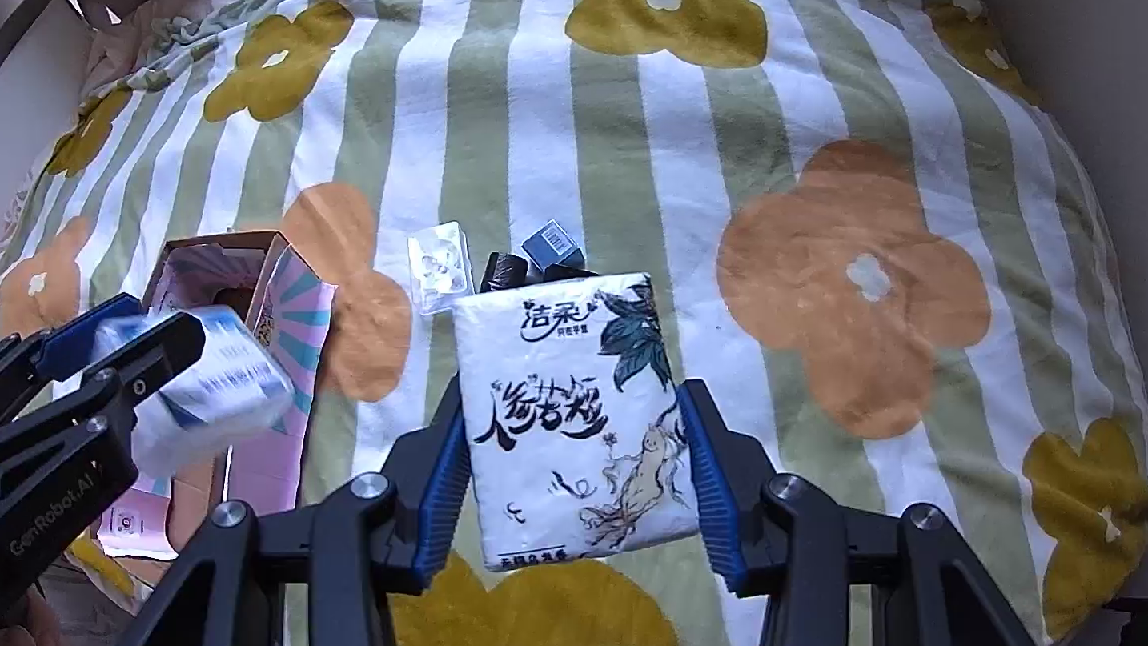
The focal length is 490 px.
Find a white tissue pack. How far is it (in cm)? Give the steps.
Location: (575, 427)
Opposite edges: (467, 435), (676, 404)
Size in the image = sqrt((676 - 467)**2 + (435 - 404)**2) = 211 px
Real size ~ 4.5 cm
Distance from the camera = focal length * real size / size in the image = 490 * 4.5 / 211 = 10.5 cm
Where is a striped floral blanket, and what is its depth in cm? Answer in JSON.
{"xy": [864, 229], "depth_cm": 40.9}
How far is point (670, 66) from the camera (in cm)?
47.9
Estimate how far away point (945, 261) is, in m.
0.380
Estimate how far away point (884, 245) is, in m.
0.399
